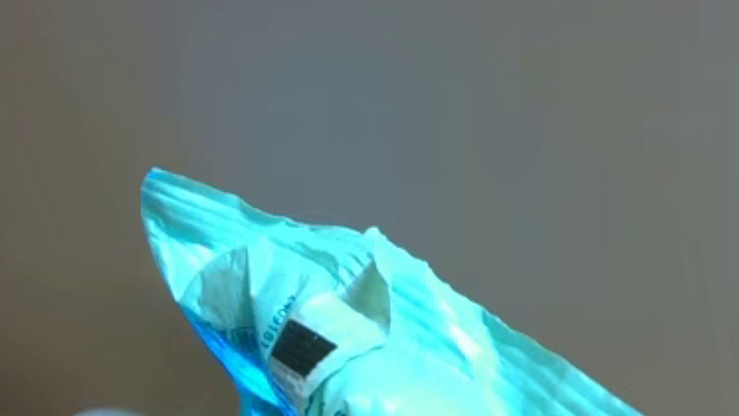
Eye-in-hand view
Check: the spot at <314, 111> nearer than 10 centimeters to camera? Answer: No.
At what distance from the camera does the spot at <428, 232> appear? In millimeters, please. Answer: That's 204 millimeters.
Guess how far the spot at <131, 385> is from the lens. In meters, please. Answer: About 0.231 meters.
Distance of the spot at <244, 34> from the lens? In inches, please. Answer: It's roughly 6.6 inches from the lens.
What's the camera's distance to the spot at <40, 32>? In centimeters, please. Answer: Looks like 16.7 centimeters.
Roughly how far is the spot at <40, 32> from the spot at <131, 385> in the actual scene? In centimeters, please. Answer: Just about 12.6 centimeters.
